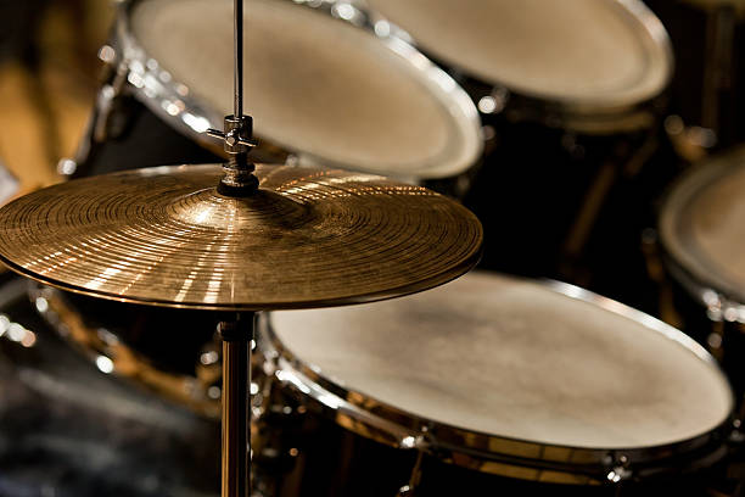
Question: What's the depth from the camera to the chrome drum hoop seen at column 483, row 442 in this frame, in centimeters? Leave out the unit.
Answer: 106.0

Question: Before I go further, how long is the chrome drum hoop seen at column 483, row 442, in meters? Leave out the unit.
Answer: 0.340

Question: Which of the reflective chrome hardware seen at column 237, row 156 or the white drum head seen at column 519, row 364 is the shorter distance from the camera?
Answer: reflective chrome hardware

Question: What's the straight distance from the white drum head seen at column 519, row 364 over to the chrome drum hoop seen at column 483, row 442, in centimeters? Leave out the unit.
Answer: 13.7

